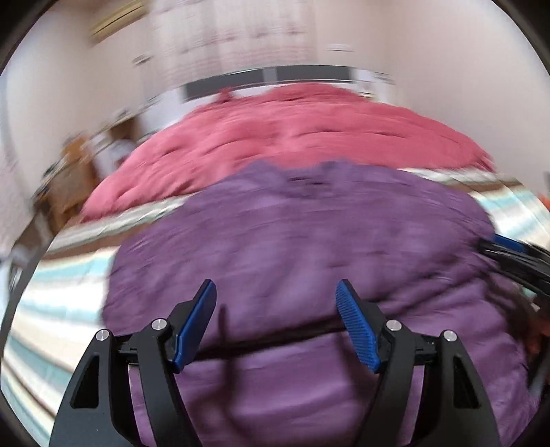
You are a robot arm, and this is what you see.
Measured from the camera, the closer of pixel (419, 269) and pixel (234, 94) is pixel (419, 269).
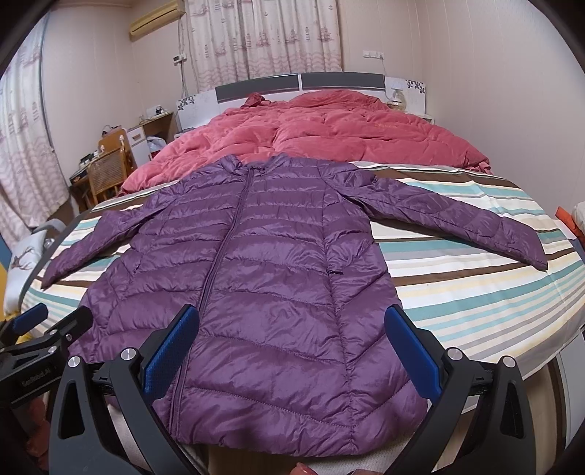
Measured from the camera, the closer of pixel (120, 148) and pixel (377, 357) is pixel (377, 357).
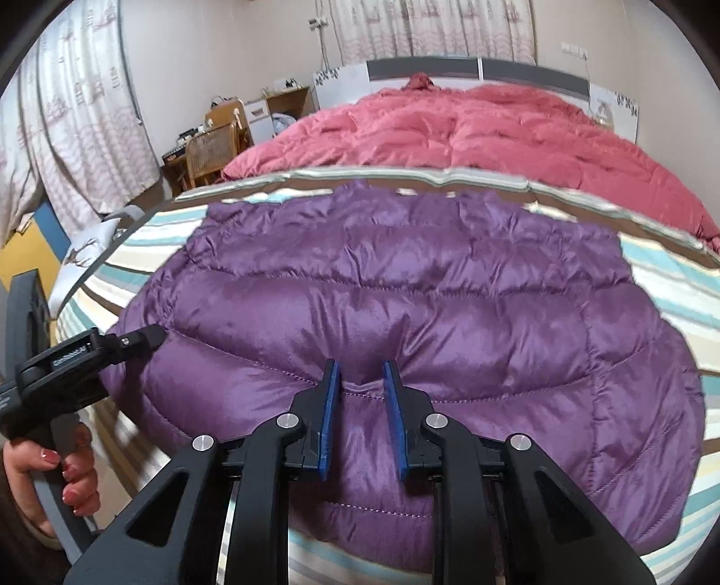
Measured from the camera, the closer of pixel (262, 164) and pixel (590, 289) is pixel (590, 289).
